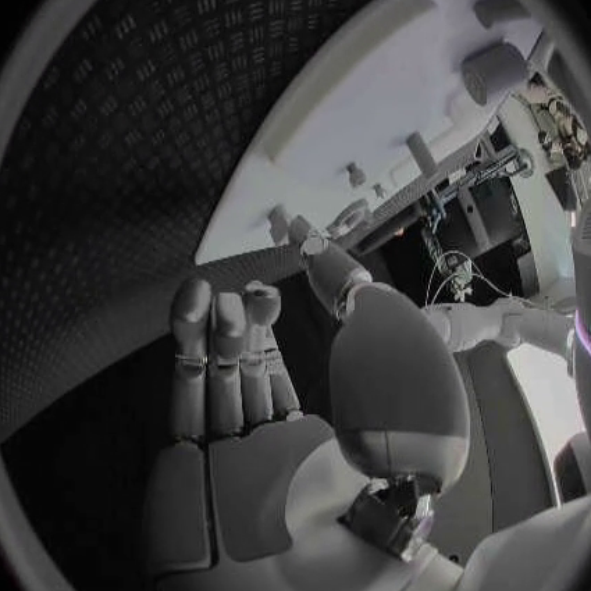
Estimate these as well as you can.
From this vantage point, how far off is the surface at column 281, row 259 (centimetres)?
Around 35 centimeters
the depth at the surface at column 203, row 128 (centimetres)?
Around 7 centimeters
Estimate the true distance between the surface at column 185, row 232 and the surface at column 313, row 216. (in centimetres)
Around 16 centimeters
Which is further into the scene, the surface at column 313, row 216 or the surface at column 257, row 223?
The surface at column 313, row 216
